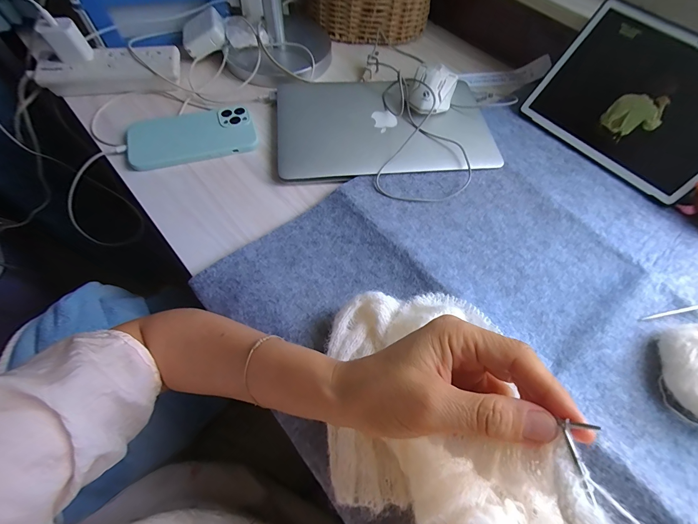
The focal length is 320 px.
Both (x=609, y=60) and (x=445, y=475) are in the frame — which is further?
(x=609, y=60)

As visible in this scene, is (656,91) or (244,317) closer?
(244,317)

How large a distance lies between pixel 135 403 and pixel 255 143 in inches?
13.28

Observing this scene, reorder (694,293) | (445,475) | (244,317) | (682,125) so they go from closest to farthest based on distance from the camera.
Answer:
(445,475) → (244,317) → (694,293) → (682,125)

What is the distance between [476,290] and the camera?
33.7 cm

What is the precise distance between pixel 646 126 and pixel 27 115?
0.893m

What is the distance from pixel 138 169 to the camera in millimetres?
409

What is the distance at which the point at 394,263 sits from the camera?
349 millimetres

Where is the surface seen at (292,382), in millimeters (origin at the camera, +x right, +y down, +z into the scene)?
(-37, 79, 208)

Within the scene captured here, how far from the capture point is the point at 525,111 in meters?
0.485

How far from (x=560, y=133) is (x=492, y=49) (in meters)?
0.294

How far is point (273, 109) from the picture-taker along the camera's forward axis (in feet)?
1.551

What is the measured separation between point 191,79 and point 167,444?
0.520 metres

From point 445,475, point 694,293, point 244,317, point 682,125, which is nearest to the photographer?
point 445,475

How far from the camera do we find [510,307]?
33.8cm

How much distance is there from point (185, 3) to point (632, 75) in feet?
2.189

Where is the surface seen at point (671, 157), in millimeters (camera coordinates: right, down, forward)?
(412, -133, 404)

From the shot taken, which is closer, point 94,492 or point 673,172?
point 94,492

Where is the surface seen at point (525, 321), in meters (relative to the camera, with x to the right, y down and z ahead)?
(0.185, 0.063, 0.331)

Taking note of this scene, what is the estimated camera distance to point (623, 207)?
0.415 meters

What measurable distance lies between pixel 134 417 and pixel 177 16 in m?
0.592

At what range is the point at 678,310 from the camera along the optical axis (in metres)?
0.338

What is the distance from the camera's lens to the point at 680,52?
38.5cm
